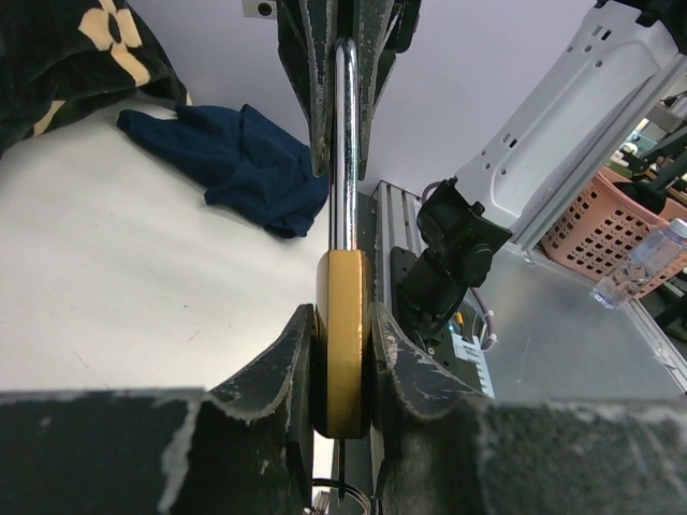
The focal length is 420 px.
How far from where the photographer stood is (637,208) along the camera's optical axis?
69.7 centimetres

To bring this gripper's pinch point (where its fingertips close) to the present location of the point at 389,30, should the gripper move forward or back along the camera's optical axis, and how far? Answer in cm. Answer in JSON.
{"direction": "forward", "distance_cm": 2.1}

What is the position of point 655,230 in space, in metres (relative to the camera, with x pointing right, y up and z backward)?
(0.520, 0.046, -0.706)

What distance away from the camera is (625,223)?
72.4 cm

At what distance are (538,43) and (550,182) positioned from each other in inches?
9.16

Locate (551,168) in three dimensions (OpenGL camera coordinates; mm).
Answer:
(181, 79, -375)

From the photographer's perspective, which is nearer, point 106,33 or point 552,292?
point 106,33

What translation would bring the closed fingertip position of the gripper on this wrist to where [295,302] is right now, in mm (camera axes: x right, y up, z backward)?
(-53, -27, -276)

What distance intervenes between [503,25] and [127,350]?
630mm

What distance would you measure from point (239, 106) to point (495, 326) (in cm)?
52.2

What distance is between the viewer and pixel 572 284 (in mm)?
761

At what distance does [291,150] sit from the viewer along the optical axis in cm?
59.2

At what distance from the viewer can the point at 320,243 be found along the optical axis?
52.2 cm

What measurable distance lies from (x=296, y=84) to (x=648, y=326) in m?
0.855

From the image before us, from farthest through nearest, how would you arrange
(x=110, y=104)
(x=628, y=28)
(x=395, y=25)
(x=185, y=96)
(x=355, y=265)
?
(x=185, y=96) > (x=110, y=104) > (x=628, y=28) > (x=395, y=25) > (x=355, y=265)

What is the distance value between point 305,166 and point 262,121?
0.127 m

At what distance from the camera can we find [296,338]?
10.6cm

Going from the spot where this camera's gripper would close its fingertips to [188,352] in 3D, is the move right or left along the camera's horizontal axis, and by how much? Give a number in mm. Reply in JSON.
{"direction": "left", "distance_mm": 125}

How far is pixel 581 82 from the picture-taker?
33.5 cm

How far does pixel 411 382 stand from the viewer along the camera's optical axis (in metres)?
0.080

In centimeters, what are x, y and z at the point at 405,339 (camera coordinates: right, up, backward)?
(1.4, -2.1, -10.6)

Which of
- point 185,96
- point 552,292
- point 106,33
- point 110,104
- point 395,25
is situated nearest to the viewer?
point 395,25

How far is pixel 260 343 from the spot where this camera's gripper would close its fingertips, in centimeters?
23.6

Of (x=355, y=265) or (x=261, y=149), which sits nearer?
(x=355, y=265)

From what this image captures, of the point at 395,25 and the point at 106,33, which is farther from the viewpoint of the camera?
the point at 106,33

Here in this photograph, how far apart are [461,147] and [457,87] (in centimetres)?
10.2

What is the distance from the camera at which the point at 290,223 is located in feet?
1.620
